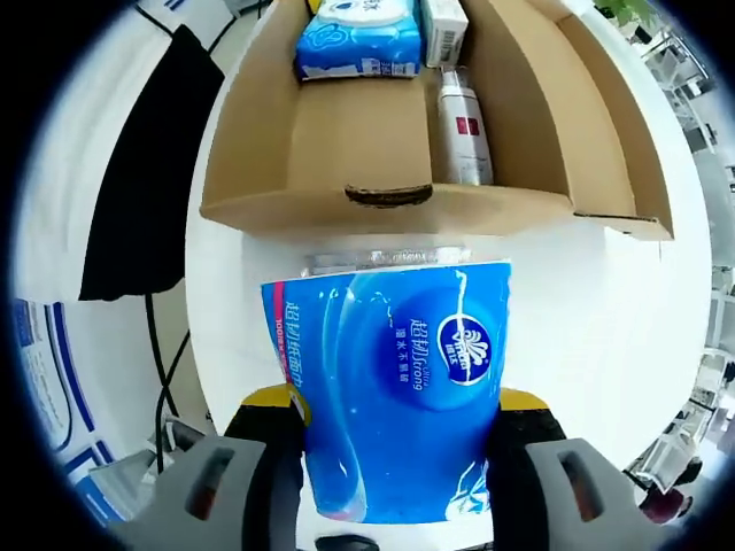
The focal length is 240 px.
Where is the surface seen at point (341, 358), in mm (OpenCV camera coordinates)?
(-13, 24, 71)

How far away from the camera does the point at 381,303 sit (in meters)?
0.070

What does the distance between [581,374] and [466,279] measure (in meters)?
0.228

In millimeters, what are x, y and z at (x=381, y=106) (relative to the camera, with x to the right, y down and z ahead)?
(-3, -141, 159)

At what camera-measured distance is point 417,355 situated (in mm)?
68

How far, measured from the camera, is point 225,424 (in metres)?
0.171

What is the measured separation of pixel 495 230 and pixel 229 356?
0.743ft

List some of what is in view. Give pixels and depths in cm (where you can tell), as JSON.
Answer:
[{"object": "white tabletop", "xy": [596, 309]}, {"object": "blue tissue pack", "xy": [391, 385], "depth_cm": 6.9}, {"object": "shoe box", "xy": [391, 211]}]

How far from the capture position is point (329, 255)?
0.544 ft

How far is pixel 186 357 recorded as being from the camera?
0.946 metres

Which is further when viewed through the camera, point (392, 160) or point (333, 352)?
point (392, 160)

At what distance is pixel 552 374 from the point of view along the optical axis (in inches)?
6.78

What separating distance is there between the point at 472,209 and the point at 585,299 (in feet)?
0.579

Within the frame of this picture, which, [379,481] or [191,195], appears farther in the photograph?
[191,195]

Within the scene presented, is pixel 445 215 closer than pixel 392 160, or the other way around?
pixel 445 215

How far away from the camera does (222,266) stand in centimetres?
16.6

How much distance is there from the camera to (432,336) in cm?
6.8

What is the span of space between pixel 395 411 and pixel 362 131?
182 mm
